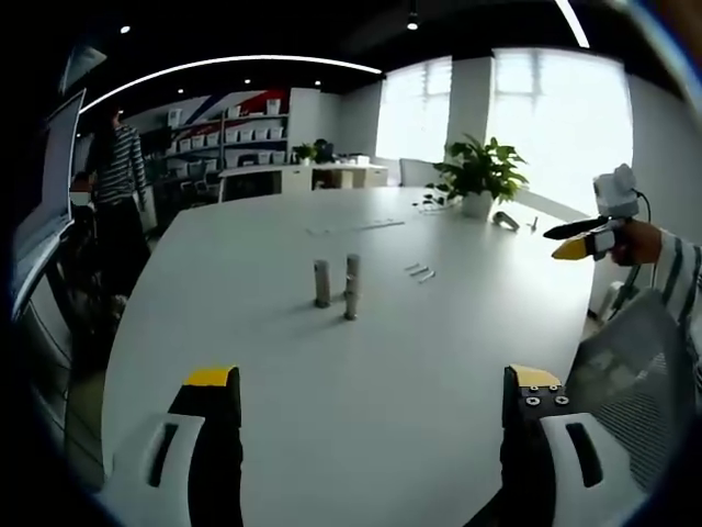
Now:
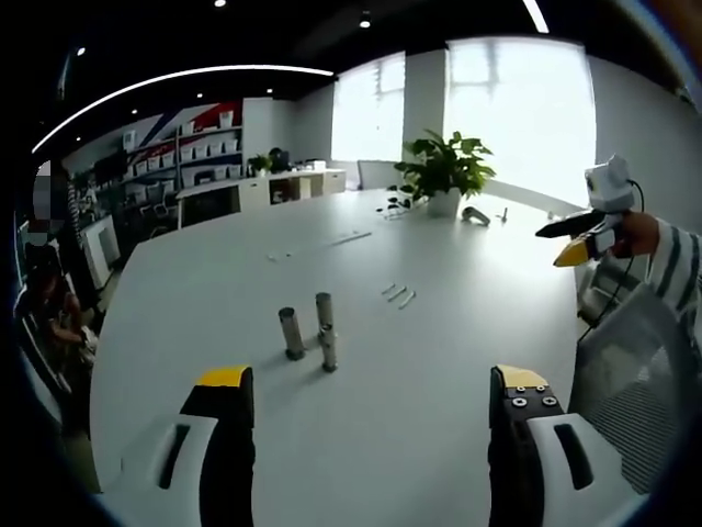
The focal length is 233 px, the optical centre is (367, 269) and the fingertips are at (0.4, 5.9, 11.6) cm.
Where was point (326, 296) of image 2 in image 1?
[356, 258]
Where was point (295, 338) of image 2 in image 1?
[324, 291]
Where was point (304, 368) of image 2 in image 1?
[328, 315]
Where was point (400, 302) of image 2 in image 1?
[421, 278]
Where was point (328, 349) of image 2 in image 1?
[351, 297]
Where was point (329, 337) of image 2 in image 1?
[353, 286]
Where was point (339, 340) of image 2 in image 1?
[362, 300]
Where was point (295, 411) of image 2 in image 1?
[313, 346]
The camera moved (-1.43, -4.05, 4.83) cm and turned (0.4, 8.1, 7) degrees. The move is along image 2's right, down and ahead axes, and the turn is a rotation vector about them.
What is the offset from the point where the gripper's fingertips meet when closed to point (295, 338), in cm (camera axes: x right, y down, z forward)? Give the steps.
Match in image 1: (324, 291)
Lens distortion: too large to triangulate
Depth by eye ≈ 24.7 cm
Right of the camera ≈ -8.2 cm
Down from the camera ≈ 7.9 cm
Offset = (right, down, depth) - fingertips = (-8.2, 7.9, 24.7) - (0.4, 5.9, 11.6) = (-8.6, 2.0, 13.1) cm
Between the fingers? no
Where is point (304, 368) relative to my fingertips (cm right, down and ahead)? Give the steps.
Match in image 1: (328, 315)
Lens distortion: too large to triangulate
Depth by eye ≈ 24.5 cm
Right of the camera ≈ -7.3 cm
Down from the camera ≈ 11.4 cm
Offset = (right, down, depth) - fingertips = (-7.3, 11.4, 24.5) - (0.4, 5.9, 11.6) = (-7.7, 5.5, 12.9) cm
Between the fingers? no
